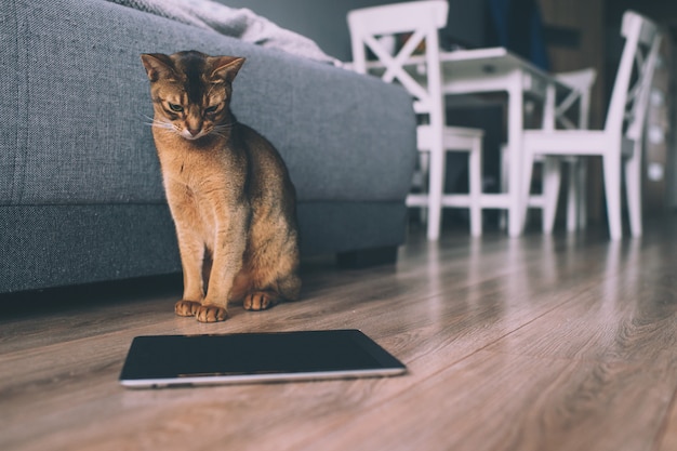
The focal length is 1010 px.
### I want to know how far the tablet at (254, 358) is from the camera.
0.877 m

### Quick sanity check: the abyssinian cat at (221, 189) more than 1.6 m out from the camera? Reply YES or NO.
NO

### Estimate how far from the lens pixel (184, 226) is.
1.030 m

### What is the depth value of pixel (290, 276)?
1.076 m

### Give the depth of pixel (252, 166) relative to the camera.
1.038 m

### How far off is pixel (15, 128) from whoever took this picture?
0.965 m

